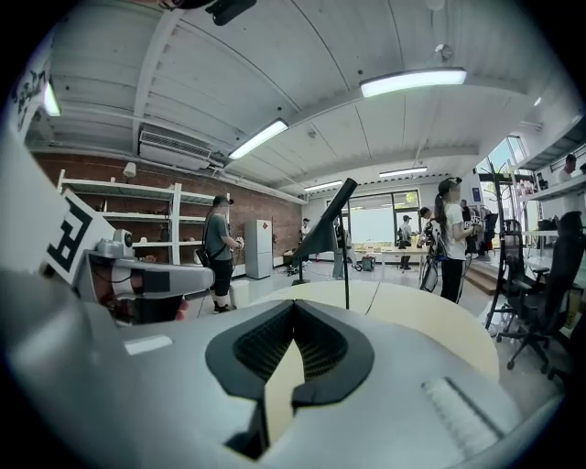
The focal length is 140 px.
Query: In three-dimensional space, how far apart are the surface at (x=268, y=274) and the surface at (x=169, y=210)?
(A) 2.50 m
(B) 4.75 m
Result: A
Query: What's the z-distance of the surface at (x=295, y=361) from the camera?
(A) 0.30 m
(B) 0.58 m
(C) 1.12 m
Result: A
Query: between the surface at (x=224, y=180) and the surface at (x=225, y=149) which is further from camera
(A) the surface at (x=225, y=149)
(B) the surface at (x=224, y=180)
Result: B
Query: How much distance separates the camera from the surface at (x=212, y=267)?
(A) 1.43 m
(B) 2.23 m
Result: A
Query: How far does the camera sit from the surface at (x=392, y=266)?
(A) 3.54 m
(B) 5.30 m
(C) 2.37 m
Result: A
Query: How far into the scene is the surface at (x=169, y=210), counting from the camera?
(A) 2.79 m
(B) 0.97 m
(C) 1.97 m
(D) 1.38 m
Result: C
